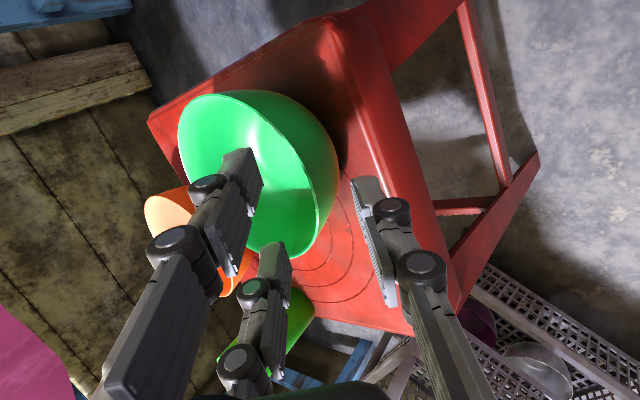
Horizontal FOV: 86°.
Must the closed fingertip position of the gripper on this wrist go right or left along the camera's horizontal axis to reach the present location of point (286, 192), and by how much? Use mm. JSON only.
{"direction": "left", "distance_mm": 24}

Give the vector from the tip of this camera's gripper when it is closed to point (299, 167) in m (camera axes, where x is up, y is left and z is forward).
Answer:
(0.037, 0.013, 0.100)

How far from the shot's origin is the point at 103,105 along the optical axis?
2.888 feet

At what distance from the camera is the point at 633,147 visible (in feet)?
1.410

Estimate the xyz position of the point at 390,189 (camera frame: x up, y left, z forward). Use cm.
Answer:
(0.7, -4.6, 22.4)

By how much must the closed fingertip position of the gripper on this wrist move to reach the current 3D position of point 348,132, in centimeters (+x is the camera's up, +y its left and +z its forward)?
(5.5, -2.1, 6.3)

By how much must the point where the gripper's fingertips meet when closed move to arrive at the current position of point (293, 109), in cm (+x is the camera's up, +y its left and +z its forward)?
(6.4, 1.3, 4.0)

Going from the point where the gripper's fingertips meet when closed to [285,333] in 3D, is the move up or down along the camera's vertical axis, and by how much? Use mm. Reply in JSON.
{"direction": "down", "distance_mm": 45}

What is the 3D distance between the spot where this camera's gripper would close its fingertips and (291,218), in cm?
11.0

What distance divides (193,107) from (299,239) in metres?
0.109

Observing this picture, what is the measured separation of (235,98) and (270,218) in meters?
0.111

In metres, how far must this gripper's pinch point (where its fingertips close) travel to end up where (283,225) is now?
0.109

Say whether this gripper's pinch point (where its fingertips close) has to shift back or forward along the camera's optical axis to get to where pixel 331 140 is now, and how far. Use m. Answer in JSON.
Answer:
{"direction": "forward", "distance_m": 0.074}

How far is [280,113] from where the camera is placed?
0.598ft

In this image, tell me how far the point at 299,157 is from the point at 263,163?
10.5cm

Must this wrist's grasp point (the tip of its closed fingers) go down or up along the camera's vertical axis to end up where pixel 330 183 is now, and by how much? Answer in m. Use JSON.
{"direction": "up", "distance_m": 0.022}

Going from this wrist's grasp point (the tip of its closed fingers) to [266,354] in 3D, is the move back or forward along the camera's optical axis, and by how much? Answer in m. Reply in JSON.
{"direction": "back", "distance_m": 0.028}

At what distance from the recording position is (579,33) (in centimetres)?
40.3

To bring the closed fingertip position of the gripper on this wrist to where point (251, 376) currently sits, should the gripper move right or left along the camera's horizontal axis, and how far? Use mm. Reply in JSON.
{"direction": "left", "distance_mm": 21}

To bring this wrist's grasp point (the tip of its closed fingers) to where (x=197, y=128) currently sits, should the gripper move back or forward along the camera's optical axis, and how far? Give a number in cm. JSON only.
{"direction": "forward", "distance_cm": 7.8}
